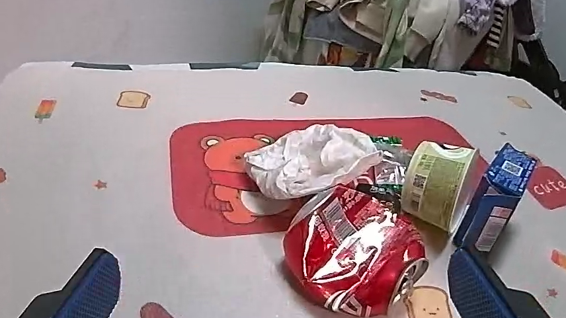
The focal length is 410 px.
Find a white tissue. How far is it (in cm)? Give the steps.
Pixel: (311, 160)
Opposite edges: (253, 179), (370, 139)
Apparent size = √((370 − 253)² + (179 − 139)²) = 124 px
Real size ≈ 11.6 cm
Depth = focal length × real size / apparent size = 410 × 11.6 / 124 = 38.4 cm
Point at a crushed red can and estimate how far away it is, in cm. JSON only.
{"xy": [355, 255], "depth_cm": 27.9}
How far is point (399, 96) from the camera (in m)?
0.599
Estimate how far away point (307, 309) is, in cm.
28.0
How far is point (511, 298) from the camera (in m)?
0.081
